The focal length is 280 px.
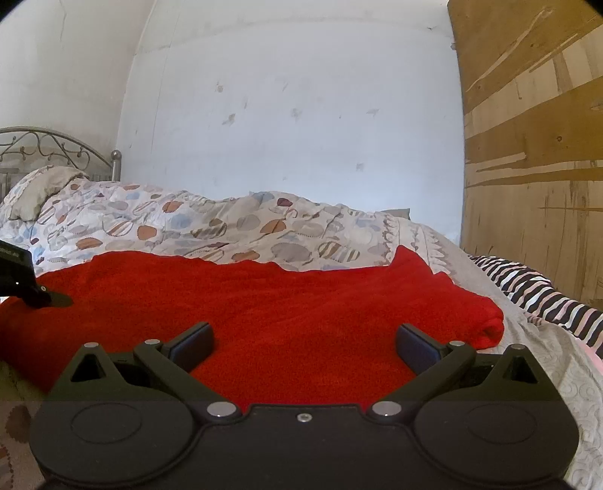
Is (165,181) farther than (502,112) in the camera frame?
Yes

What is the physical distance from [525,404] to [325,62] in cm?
175.9

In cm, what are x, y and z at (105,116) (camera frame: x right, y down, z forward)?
(-140.9, -101.4, 142.5)

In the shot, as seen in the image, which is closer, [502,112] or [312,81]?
[502,112]

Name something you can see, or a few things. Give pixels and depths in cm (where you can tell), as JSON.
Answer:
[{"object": "red fleece garment", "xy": [271, 305]}, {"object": "black-and-white striped cloth", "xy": [535, 294], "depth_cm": 38.5}, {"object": "wooden panel", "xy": [535, 151], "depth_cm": 66.0}, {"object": "metal headboard", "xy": [49, 147]}, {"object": "white wall", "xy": [302, 113], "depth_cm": 142.6}, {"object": "patterned duvet", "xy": [181, 226], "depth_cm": 61.9}]

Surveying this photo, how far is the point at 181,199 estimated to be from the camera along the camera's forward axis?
708mm

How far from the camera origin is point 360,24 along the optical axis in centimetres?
125.8

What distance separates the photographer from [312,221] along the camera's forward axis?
0.643 m

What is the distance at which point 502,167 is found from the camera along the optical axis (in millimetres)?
906

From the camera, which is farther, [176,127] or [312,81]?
[176,127]

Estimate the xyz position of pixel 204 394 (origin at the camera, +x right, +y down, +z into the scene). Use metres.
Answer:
(-0.025, 0.033, 0.061)

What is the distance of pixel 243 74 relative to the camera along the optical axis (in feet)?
4.679

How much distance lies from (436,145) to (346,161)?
0.517m

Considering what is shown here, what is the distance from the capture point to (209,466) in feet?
0.126

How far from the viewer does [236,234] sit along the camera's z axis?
580mm

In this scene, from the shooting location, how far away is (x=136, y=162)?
163.3cm

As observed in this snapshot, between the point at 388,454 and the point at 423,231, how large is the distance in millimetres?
678

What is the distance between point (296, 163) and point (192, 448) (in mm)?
1547
